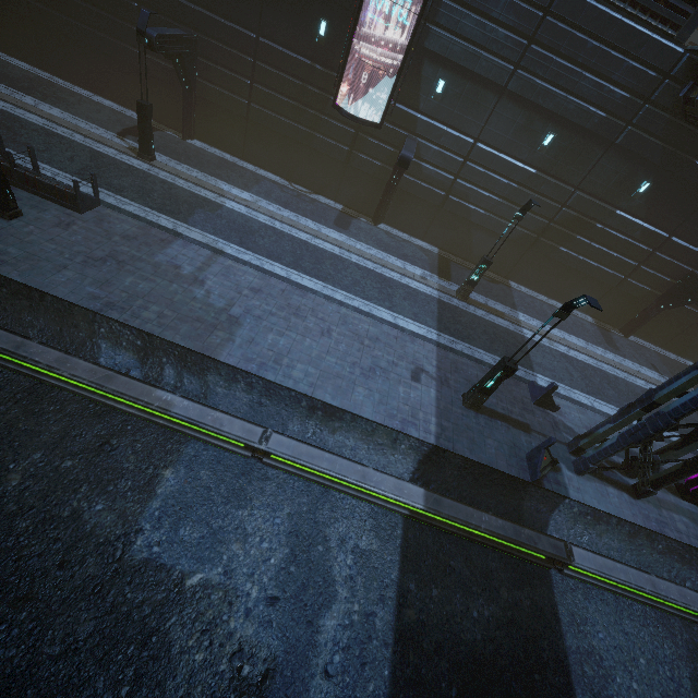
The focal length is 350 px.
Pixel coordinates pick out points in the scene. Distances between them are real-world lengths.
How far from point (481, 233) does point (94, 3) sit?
2346 cm

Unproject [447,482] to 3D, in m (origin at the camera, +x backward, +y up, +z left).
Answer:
(-11.55, -4.42, -3.27)

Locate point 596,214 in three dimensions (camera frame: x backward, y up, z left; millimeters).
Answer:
(-19125, 7381, -13537)

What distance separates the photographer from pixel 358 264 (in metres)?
17.5

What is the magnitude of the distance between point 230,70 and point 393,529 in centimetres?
2272

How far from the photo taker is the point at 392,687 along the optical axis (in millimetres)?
7773

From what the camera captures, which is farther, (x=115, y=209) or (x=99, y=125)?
(x=99, y=125)

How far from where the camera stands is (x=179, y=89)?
761 inches

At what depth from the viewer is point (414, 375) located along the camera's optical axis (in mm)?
13336

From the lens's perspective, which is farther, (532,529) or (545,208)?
(545,208)

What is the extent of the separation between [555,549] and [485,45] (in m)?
20.3

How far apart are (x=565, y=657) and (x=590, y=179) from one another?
20.5m

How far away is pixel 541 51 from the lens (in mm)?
15406

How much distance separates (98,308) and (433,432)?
11.2 m

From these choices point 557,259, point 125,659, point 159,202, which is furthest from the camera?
point 557,259

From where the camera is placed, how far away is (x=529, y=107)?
16891 mm

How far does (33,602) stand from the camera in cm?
679

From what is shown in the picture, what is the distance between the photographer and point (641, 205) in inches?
733

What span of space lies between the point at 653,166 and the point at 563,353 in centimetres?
1021

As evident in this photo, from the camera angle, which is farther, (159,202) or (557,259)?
(557,259)

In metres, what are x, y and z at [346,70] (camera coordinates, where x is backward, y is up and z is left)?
(-16.84, 13.45, 0.13)

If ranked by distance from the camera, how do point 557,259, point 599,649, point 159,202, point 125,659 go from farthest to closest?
point 557,259, point 159,202, point 599,649, point 125,659

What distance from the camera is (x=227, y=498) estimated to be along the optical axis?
30.2 ft
